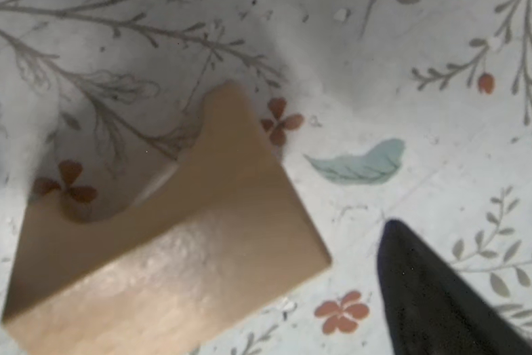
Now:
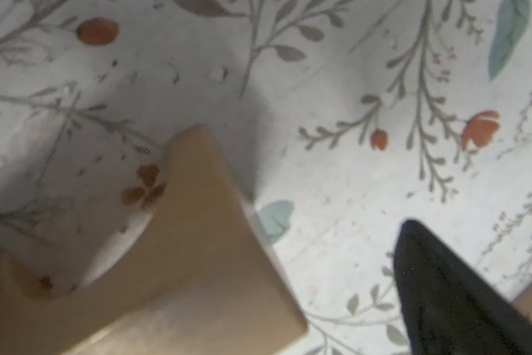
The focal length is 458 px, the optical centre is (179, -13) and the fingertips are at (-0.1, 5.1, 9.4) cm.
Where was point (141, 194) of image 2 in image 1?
[270, 125]
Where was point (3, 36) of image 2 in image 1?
out of view
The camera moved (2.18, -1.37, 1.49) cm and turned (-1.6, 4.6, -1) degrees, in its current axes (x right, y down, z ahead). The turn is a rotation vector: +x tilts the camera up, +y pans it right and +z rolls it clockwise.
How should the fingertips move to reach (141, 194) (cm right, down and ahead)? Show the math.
Same point in image 1: (270, 125)
Lens distortion: small
With the camera's turn undone = (270, 125) rotated by (1.6, -4.6, 1) degrees = (229, 111)
Shift in x = 229 - 141 = 88 px
Pixels from centre = 229 - 179 = 50 px
Depth = (focal length * move right - pixels from centre * move ahead) / shift = (458 * 2.18 - 50 * 1.49) / 88 = (998.44 - 74.5) / 88 = 923.94 / 88 = 10.5 cm
Right of the camera ~ -0.9 cm
Down from the camera ~ 4.4 cm
From the fingertips = (right, down, depth) - fingertips = (-0.9, 4.4, 10.5) - (-0.1, 5.1, 9.4) = (-0.8, -0.7, 1.1) cm
Is that point where the fingertips would close? maybe
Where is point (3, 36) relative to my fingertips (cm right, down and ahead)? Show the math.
Same point in image 1: out of view, so can't triangulate
Depth ~ 8.6 cm
Right of the camera = (x - centre x) * depth / focal length = (3 - 179) * 8.6 / 458 = -3.3 cm
Down from the camera = (y - centre y) * depth / focal length = (36 - (-13)) * 8.6 / 458 = 0.9 cm
From the fingertips = (right, down, depth) - fingertips = (-3.3, 0.9, 8.6) - (-0.1, 5.1, 9.4) = (-3.2, -4.2, -0.8) cm
Is that point where the fingertips would close? no
